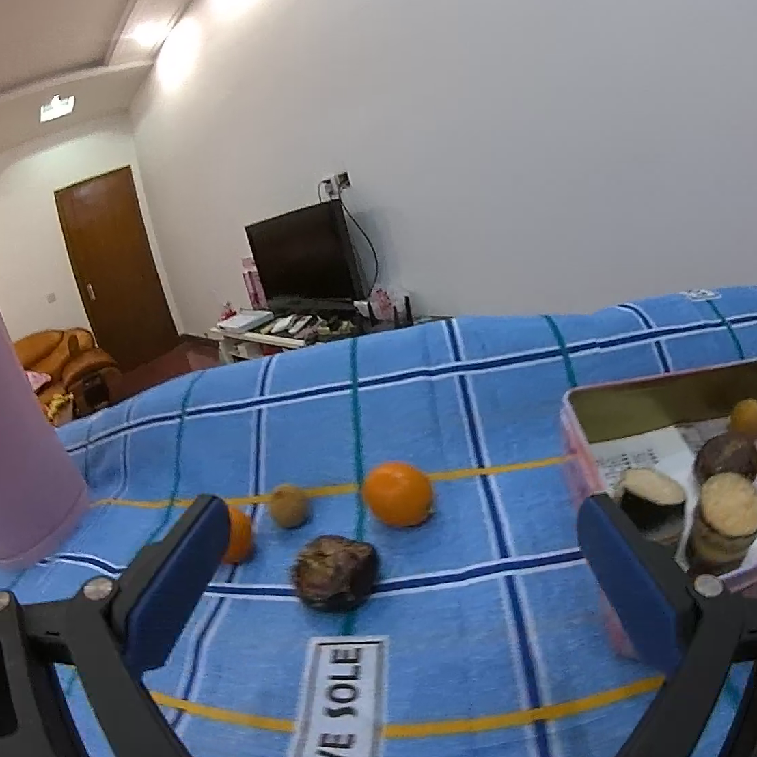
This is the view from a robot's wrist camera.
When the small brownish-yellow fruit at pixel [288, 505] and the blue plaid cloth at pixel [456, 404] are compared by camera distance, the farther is the blue plaid cloth.
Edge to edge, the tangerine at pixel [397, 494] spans 4.2 cm.
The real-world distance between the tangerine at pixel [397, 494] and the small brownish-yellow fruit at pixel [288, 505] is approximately 7.3 cm.
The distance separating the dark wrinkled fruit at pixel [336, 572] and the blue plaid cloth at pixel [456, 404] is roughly 14.9 cm.
